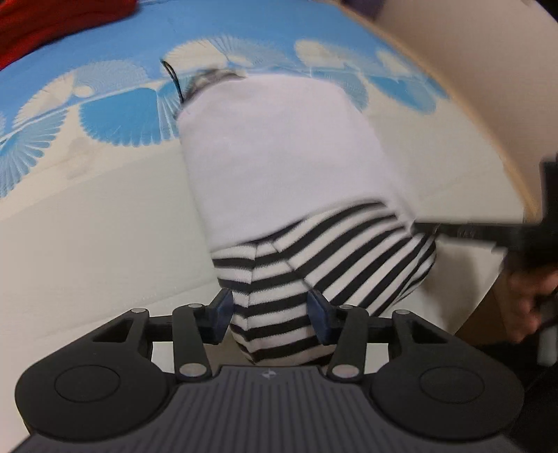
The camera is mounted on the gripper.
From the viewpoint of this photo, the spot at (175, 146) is 30.2cm away.
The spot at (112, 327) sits 7.8cm from the camera.
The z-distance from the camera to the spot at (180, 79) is 37.2cm.
